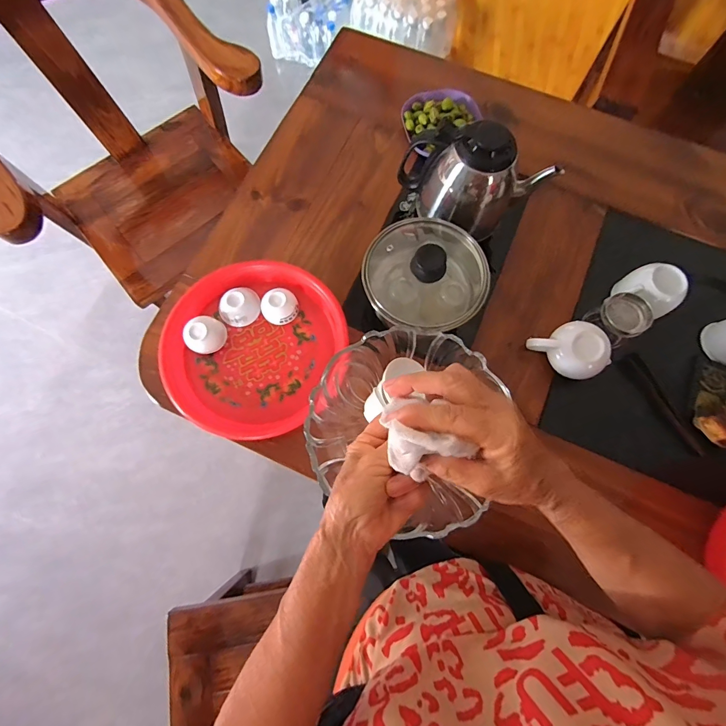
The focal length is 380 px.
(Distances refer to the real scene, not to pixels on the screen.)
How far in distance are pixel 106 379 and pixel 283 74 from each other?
1476mm

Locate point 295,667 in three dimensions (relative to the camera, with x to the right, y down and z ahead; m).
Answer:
(-0.047, 0.211, 0.261)

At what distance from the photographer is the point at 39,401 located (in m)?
1.222

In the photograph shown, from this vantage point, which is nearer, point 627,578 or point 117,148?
point 627,578

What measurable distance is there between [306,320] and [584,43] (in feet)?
4.573

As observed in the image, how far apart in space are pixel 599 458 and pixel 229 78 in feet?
3.221

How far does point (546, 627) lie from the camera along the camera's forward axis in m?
0.279

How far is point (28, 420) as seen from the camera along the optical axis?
1.193m

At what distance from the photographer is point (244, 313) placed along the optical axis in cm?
54.9

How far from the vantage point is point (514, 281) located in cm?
58.3

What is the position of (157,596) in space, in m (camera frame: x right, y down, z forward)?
(-0.606, 0.689, 1.111)

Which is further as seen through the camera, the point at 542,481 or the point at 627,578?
the point at 627,578

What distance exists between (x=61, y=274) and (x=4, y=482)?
0.714 m

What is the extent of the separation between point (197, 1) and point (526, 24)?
1.429 meters

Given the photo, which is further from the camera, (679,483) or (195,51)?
(195,51)

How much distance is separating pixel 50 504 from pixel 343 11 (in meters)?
2.030

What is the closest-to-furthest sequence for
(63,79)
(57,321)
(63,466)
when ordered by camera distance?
(63,79) → (63,466) → (57,321)

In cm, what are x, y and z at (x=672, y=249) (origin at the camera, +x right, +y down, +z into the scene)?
(48.6, -17.9, 59.1)

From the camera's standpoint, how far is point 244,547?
1154mm

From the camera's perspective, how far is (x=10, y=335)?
135.9 cm

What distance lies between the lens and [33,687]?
3.479 ft

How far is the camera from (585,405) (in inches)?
22.06

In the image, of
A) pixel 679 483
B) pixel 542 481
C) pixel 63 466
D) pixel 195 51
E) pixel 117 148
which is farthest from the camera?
pixel 63 466
